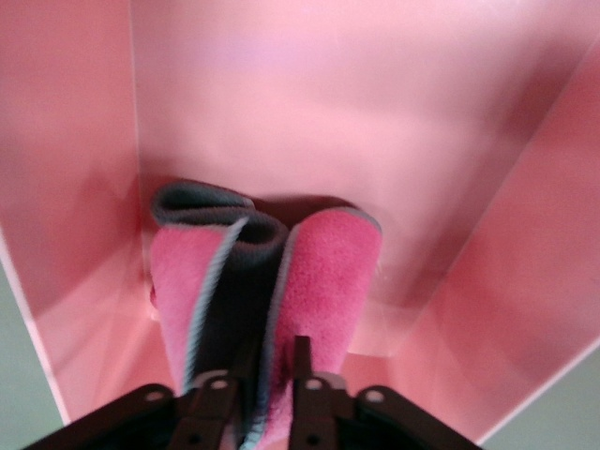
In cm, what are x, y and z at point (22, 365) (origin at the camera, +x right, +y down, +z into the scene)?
(-27.4, 13.6, 35.2)

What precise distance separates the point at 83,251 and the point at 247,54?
0.129m

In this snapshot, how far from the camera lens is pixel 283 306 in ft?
0.531

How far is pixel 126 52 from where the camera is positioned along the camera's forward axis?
0.578 feet

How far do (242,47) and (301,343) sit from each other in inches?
5.61

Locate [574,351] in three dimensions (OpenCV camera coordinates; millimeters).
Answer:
(118, 54, 156)

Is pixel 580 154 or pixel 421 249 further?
pixel 421 249

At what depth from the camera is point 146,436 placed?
0.102m

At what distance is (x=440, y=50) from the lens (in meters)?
0.176

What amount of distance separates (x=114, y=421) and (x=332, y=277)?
4.16 inches

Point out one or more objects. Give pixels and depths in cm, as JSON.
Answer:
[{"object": "cloth", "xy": [319, 281], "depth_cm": 17.2}]

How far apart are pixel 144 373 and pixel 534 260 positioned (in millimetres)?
274

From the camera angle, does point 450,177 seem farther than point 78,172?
Yes

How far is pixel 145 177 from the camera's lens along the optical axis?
0.224 meters

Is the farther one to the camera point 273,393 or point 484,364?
point 484,364

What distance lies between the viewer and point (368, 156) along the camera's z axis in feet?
0.692

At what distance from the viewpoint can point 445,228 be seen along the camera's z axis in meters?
0.240

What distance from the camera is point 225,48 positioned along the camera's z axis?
17.8 cm
